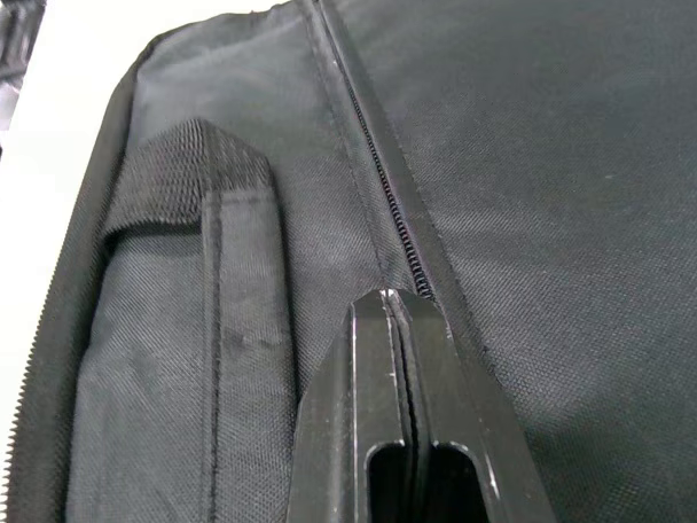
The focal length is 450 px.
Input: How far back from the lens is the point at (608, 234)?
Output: around 10.3 cm
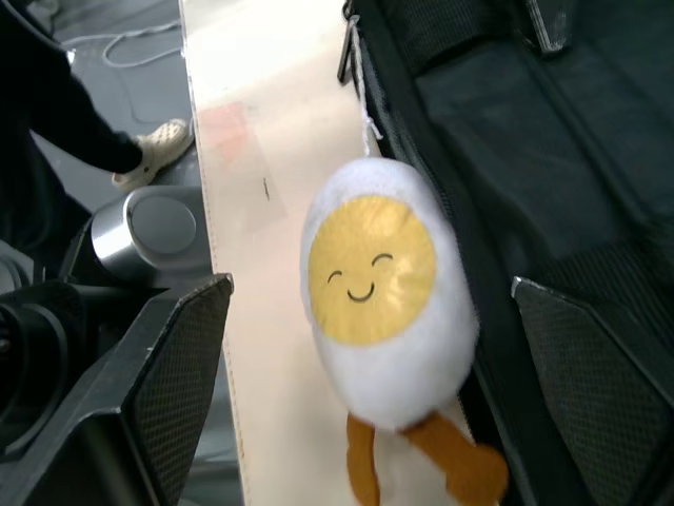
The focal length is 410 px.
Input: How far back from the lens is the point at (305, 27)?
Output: around 23.2 cm
